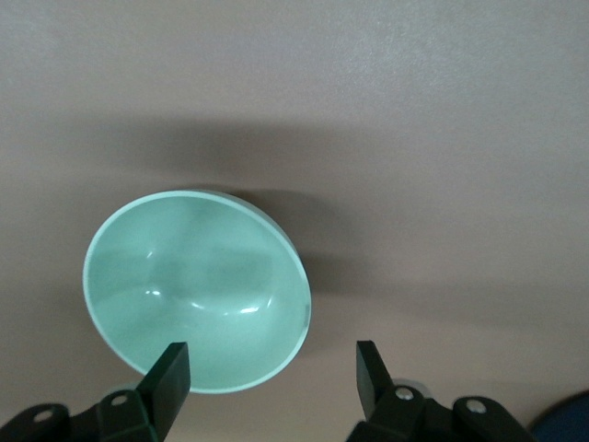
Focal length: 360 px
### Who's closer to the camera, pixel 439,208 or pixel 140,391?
I'd say pixel 140,391.

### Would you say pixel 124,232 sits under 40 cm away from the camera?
yes

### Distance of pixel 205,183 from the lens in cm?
Somewhere near 23.5 cm.

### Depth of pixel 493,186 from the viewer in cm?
22.2 cm, roughly.

